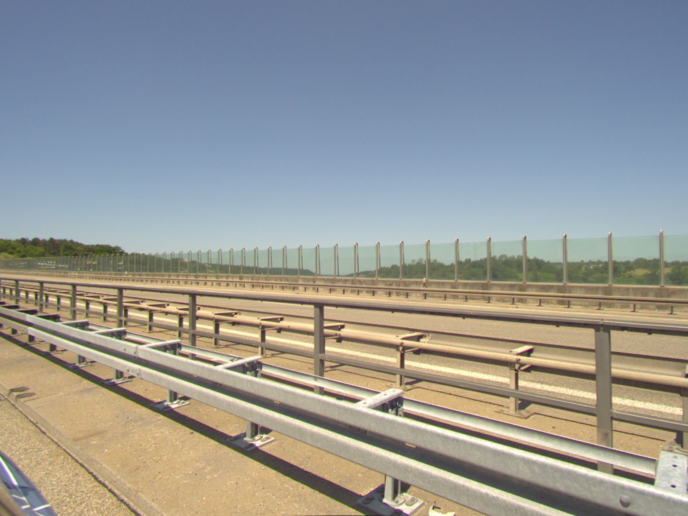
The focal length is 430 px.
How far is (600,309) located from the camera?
1965cm

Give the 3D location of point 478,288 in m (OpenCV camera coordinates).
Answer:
(7.69, 1.68, 24.45)

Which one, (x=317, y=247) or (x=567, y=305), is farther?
(x=317, y=247)

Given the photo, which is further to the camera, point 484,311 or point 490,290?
point 490,290

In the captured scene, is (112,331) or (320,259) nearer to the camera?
(112,331)

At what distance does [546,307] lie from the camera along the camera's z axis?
69.2 feet

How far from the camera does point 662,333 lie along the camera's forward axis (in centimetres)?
1155

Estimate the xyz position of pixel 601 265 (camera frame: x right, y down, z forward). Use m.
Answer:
(12.34, 0.38, 20.48)

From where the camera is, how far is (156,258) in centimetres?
5213

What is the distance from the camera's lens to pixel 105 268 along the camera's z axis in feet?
205

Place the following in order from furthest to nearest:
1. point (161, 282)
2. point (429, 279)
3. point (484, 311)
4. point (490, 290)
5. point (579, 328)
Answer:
point (161, 282), point (429, 279), point (490, 290), point (484, 311), point (579, 328)

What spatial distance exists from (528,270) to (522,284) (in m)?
0.83

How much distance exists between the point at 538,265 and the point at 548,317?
21.4ft

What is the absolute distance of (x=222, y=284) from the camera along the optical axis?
131 ft

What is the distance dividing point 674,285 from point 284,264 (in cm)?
2595

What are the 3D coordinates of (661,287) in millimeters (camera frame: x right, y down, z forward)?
(14103, 1245, 18931)

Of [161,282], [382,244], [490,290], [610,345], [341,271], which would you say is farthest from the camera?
[161,282]

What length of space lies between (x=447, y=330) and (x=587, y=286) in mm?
12768

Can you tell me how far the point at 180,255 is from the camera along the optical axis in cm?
4811

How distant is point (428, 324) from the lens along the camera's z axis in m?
13.2

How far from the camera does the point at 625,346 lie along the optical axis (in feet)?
30.4

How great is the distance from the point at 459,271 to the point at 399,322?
12.7 meters

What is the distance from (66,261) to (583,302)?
82592mm
